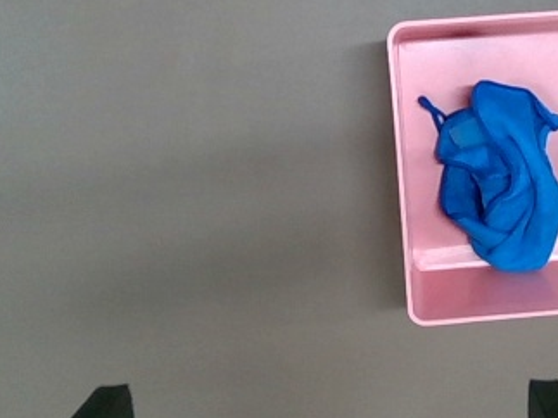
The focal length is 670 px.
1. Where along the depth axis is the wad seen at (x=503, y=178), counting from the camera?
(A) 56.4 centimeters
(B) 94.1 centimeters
A
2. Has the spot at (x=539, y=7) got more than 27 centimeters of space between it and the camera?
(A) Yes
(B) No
A
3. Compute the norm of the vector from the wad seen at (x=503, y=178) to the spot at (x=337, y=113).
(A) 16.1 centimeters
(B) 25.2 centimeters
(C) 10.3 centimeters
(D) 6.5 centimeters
A
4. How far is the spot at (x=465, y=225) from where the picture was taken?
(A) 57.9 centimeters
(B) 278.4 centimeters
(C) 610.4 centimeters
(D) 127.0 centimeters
A
